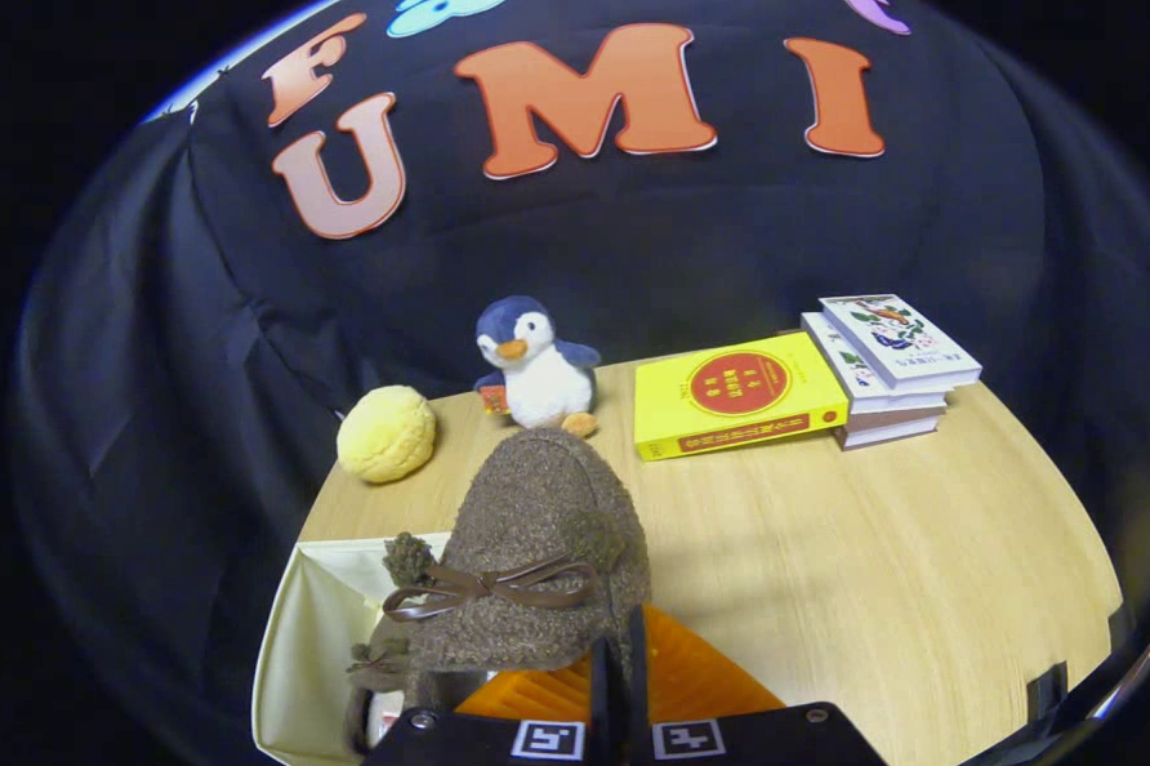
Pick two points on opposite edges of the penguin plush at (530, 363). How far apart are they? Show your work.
Physical size ≈ 14.6 cm
Edge pixels: (485, 360), (596, 368)
Size in the image = √((596 − 485)² + (368 − 360)²) = 111 px
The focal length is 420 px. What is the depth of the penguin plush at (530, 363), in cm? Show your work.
Depth = focal length × physical size / size in the image = 420 × 14.6 / 111 = 55.2 cm
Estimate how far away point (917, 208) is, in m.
0.499
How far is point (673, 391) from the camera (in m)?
0.544
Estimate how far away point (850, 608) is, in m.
0.327
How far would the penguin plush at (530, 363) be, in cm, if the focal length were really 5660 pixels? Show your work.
Depth = focal length × physical size / size in the image = 5660 × 14.6 / 111 = 744.5 cm
